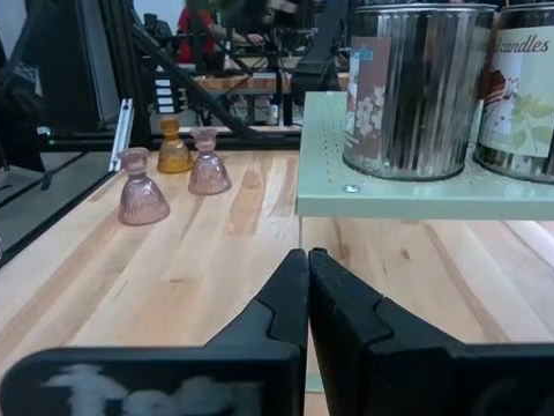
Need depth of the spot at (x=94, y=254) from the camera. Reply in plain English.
I'd estimate 430 mm.
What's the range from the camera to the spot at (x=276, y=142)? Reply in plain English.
759 mm or so.
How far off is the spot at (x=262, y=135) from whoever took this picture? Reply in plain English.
It's about 771 mm away.
